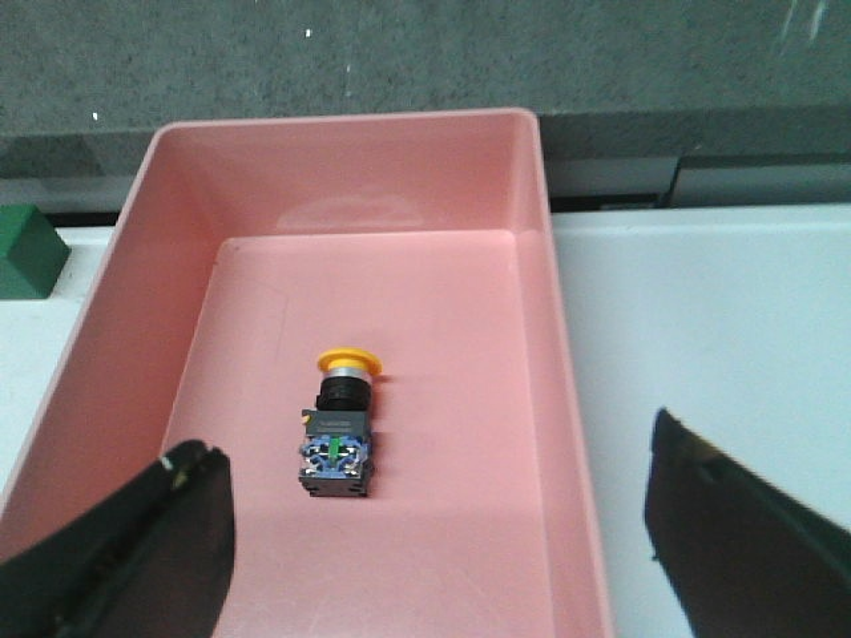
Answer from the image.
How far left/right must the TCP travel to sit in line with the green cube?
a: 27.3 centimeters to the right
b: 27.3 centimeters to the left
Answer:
b
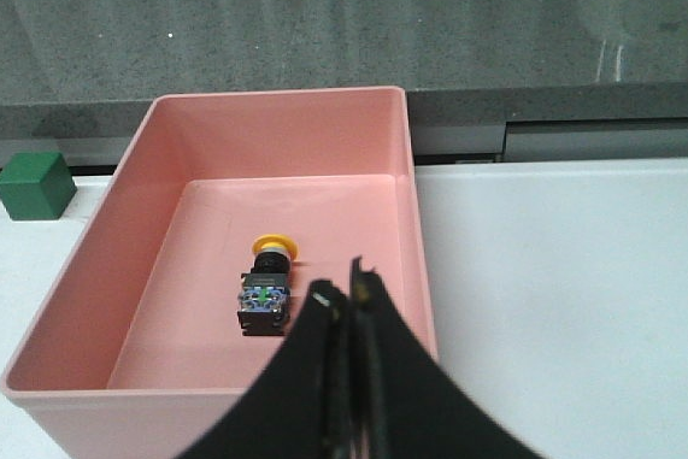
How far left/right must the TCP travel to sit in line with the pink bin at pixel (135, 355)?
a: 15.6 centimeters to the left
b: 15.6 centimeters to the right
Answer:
a
